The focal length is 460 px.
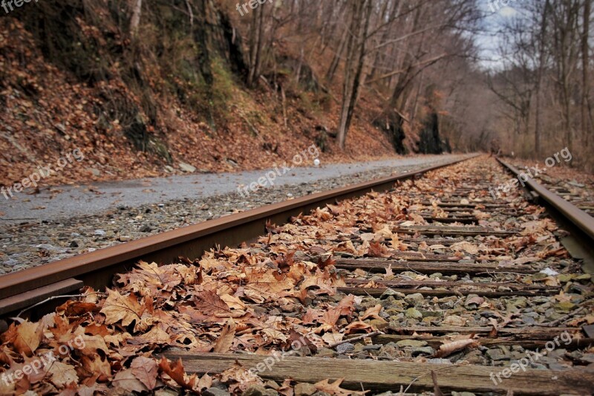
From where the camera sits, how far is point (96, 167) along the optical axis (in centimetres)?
950

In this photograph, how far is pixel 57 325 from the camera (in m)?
2.04

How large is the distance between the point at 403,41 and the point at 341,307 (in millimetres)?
35443

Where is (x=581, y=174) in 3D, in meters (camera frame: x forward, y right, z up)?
(16.06, 9.92, 0.83)

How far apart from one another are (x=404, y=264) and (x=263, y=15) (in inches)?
665

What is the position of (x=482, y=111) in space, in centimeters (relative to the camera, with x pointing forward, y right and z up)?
(7269, 2932, 1369)

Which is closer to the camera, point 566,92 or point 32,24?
point 32,24

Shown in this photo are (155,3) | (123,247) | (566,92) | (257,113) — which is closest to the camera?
(123,247)

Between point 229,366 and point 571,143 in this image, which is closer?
point 229,366

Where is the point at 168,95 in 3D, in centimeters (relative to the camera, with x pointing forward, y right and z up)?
(1440, -400, 320)

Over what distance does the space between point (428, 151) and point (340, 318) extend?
1795 inches

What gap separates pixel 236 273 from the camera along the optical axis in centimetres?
317

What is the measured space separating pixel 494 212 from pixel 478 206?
310mm

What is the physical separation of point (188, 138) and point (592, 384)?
12.6 m

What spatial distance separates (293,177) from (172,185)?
149 inches

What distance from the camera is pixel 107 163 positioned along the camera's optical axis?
9883 millimetres

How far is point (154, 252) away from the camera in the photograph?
3.21m

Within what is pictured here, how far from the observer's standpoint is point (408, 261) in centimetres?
364

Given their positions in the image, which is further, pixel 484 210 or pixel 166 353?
pixel 484 210

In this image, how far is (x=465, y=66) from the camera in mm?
57594

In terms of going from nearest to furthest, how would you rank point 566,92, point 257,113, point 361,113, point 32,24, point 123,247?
point 123,247
point 32,24
point 257,113
point 566,92
point 361,113

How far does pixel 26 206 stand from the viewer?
589cm

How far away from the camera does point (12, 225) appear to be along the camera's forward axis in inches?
187
